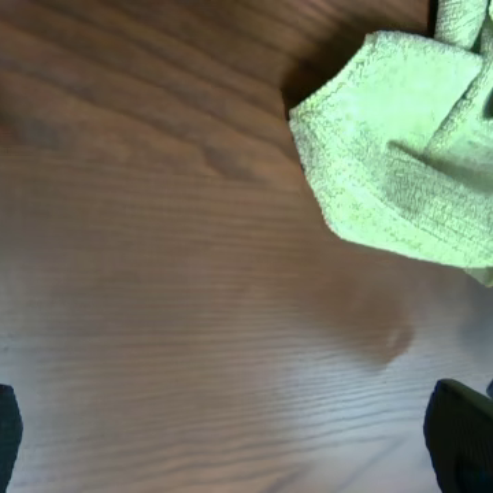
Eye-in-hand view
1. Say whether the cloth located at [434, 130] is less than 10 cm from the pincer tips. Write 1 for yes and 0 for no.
0
